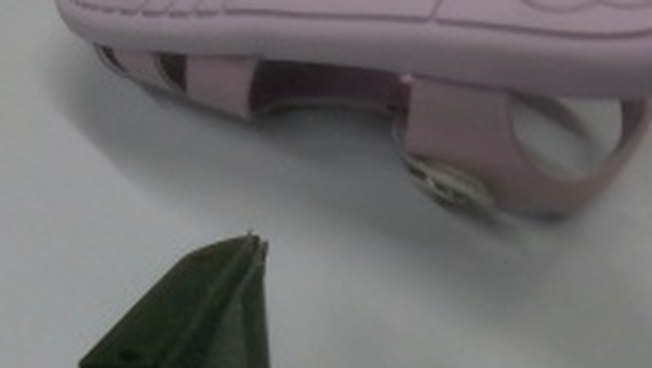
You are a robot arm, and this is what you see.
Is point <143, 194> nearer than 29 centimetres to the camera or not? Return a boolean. True
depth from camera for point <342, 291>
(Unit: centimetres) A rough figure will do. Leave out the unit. 16
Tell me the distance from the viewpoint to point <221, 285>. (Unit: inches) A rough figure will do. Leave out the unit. 3
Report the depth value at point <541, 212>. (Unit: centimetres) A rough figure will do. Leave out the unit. 17
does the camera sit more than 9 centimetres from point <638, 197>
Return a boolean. True
